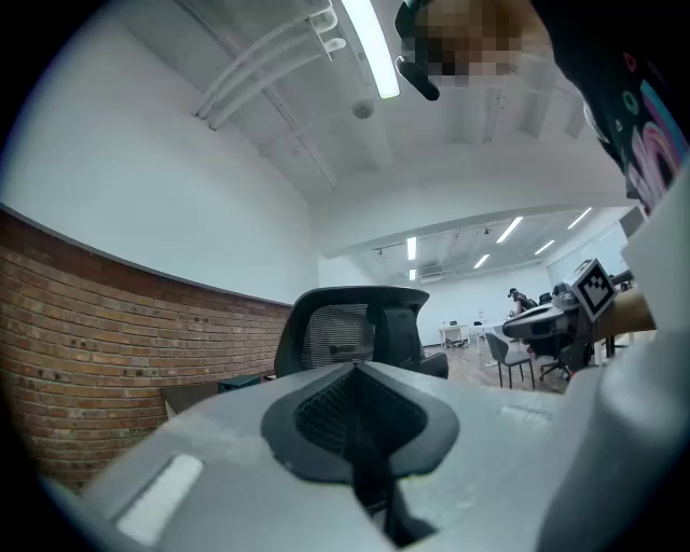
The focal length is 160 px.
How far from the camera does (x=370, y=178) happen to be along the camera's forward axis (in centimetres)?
209.4

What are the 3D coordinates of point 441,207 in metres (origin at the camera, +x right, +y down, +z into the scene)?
(1.097, -0.813, 1.662)

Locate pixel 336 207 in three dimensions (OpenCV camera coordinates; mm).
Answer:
(-152, -994, 2214)

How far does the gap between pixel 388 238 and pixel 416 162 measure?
3.948 ft

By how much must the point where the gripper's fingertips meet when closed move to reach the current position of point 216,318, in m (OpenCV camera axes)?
(-0.997, 0.261, 0.899)

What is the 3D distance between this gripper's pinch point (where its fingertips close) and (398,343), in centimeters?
12.0

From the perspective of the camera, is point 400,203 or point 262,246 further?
point 400,203

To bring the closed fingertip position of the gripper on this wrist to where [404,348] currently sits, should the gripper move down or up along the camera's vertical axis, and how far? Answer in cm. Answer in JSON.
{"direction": "down", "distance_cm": 4.7}

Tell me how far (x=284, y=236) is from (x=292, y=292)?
0.659m

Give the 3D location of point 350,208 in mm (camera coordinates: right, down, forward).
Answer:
(46, -935, 2119)

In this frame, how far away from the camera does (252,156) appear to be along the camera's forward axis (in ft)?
4.620

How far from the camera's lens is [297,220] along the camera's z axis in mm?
2069

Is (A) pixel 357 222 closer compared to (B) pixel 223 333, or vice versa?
(B) pixel 223 333

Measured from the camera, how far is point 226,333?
1.063 metres

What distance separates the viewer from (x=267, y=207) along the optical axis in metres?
1.594

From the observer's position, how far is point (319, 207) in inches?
91.89

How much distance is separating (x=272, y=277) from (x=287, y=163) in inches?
57.93

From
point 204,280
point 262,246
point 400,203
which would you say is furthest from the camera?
point 400,203

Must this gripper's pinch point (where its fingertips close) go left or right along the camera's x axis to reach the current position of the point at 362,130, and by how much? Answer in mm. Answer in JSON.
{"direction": "right", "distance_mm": 171}

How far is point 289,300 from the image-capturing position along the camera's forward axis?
1685mm

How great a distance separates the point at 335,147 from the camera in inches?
67.70

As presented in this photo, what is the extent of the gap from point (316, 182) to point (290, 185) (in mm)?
368

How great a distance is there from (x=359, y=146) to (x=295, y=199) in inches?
44.03

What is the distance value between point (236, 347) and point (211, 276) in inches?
23.62

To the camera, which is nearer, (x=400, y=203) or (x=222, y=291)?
(x=222, y=291)

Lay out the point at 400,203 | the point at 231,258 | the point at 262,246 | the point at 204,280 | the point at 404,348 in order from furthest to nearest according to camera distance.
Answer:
the point at 400,203 → the point at 262,246 → the point at 231,258 → the point at 204,280 → the point at 404,348

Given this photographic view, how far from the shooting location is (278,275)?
1609mm
